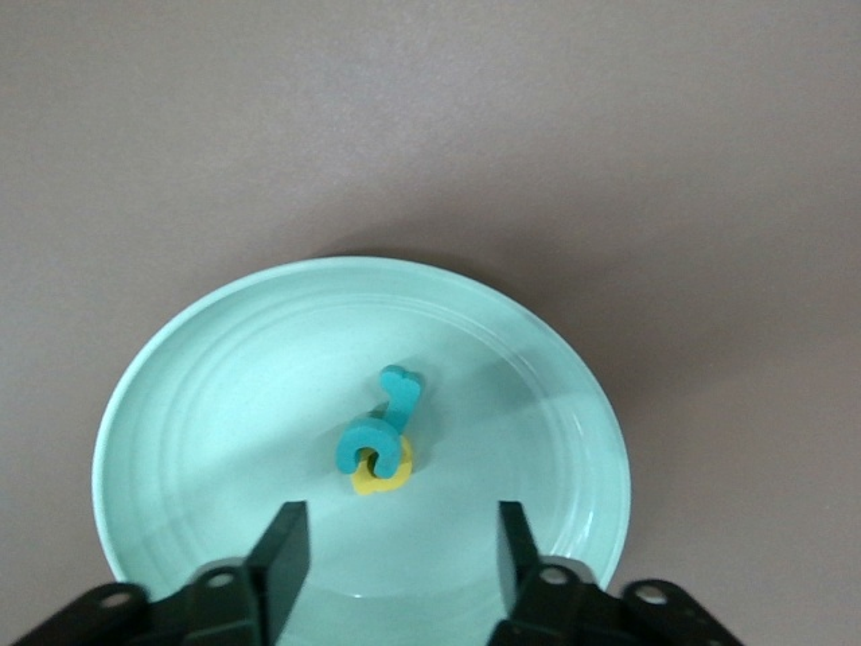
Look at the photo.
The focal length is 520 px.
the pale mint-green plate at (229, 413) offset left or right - 67 millimeters left
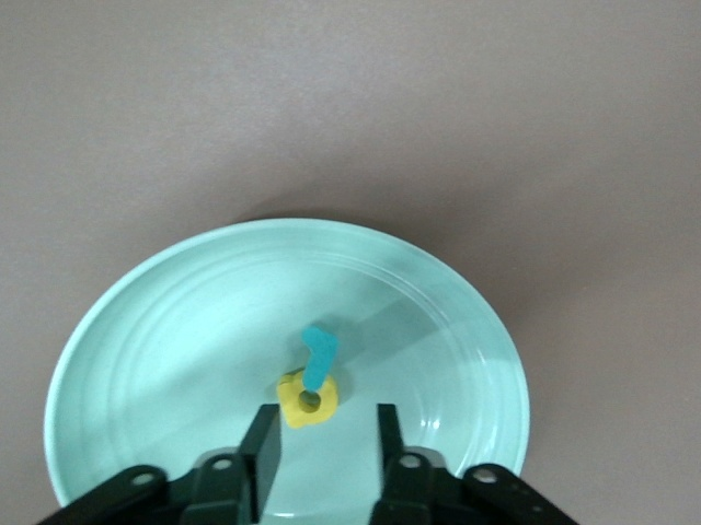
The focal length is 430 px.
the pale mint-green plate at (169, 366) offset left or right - 67 millimeters left
